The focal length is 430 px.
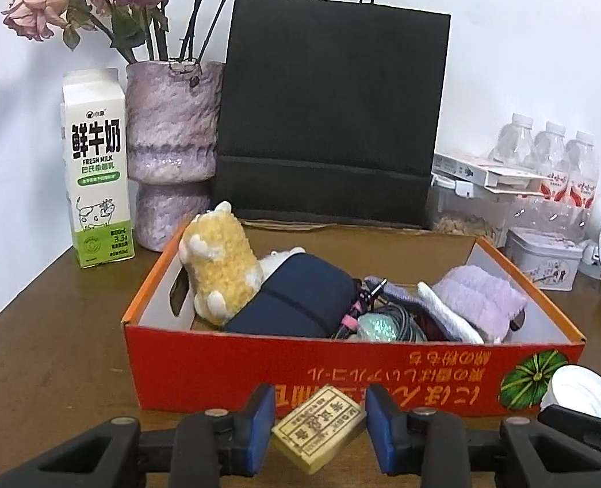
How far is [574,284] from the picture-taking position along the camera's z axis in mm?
547

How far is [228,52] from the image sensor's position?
0.454m

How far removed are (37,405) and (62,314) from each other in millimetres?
135

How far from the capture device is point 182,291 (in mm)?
365

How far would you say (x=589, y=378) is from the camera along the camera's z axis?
160 millimetres

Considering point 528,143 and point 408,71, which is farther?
point 528,143

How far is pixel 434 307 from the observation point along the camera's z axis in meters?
0.326

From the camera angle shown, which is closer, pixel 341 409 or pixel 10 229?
pixel 341 409

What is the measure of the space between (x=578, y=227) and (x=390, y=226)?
337 millimetres

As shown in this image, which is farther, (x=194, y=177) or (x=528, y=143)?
(x=528, y=143)

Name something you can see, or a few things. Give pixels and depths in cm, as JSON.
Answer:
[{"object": "red box", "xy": [300, 365], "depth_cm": 25.4}, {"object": "small yellow block", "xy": [317, 429], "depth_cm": 12.6}]

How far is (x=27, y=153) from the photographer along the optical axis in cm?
59.3

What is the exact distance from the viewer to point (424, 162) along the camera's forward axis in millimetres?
485

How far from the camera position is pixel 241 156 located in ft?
1.620

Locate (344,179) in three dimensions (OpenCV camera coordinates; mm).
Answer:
(51, -76, 500)

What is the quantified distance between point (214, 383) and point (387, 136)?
0.344m

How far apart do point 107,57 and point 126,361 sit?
45.7 cm

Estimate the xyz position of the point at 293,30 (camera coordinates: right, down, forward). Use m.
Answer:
(-0.011, -0.245, 0.447)
